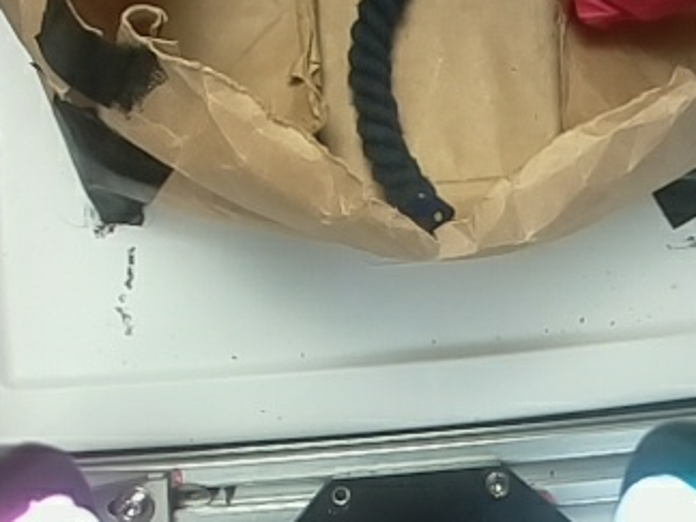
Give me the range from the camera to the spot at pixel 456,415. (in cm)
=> 28.5 cm
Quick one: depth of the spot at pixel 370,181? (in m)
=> 0.284 m
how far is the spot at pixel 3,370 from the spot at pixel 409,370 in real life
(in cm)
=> 16.6 cm
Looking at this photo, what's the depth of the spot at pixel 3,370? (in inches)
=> 11.2 in
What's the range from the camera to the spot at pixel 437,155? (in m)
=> 0.293 m
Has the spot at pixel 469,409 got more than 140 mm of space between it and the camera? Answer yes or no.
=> yes
